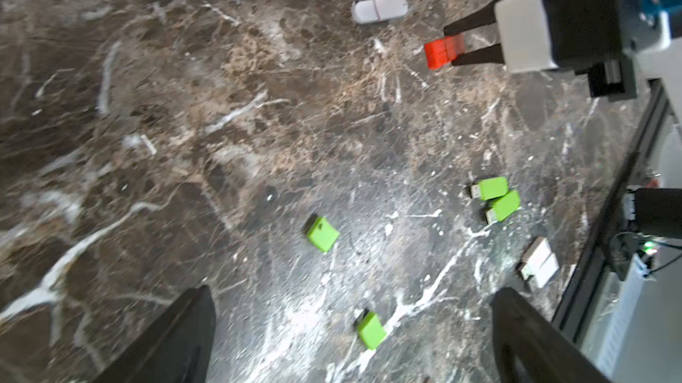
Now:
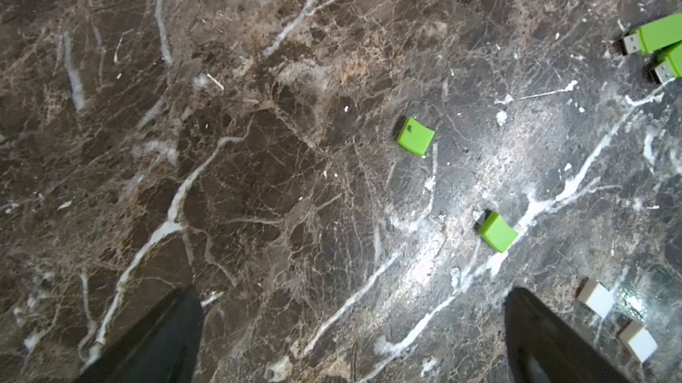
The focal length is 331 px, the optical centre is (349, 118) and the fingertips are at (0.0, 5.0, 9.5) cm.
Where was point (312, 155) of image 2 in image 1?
[227, 236]
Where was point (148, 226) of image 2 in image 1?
[10, 291]
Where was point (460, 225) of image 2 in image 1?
[343, 321]
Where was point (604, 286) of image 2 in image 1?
out of view
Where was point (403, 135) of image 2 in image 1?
[314, 231]
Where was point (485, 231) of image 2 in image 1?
[362, 328]
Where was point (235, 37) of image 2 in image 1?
[182, 107]
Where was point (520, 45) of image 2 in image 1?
[409, 174]
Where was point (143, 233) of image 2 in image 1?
out of view
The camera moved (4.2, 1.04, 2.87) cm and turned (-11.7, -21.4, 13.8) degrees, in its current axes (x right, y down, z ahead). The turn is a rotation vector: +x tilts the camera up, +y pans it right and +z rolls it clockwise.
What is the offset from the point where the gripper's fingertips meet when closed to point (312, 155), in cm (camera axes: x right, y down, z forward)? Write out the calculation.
Match in image 1: (227, 236)
Lens distortion: small
Corrected for the turn = (227, 236) rotated by (11.7, 21.4, -13.8) degrees = (378, 169)
Disparity in x = 378 − 312 = 66 px
Pixels from centre = 378 − 349 = 29 px
Depth = (focal length × move right − pixels from centre × move ahead) ÷ disparity = (331 × 4.2 − 29 × 2.87) ÷ 66 = (1390.2 − 83.23) ÷ 66 = 1306.97 ÷ 66 = 19.8 cm
Right of the camera = (x − centre x) × depth ÷ focal length = (312 − 349) × 19.8 ÷ 331 = -2.2 cm
Down from the camera = (y − centre y) × depth ÷ focal length = (155 − 118) × 19.8 ÷ 331 = 2.2 cm
Offset = (right, down, depth) − fingertips = (-2.2, 2.2, 19.8) − (0.0, 5.0, 9.5) = (-2.2, -2.8, 10.3) cm
Between the fingers? no
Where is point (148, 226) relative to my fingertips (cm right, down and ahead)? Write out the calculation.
Match in image 1: (10, 291)
Lens distortion: small
Corrected for the turn = (10, 291) rotated by (11.7, 21.4, -13.8) degrees = (241, 227)
Disparity in x = 241 − 148 = 93 px
Pixels from centre = 241 − 349 = -108 px
Depth = (focal length × move right − pixels from centre × move ahead) ÷ disparity = (331 × 4.2 − (-108) × 2.87) ÷ 93 = (1390.2 − (-309.96)) ÷ 93 = 1700.16 ÷ 93 = 18.3 cm
Right of the camera ≈ -11.1 cm
Down from the camera ≈ 5.6 cm
Offset = (right, down, depth) − fingertips = (-11.1, 5.6, 18.3) − (0.0, 5.0, 9.5) = (-11.1, 0.6, 8.8) cm
Between the fingers? no
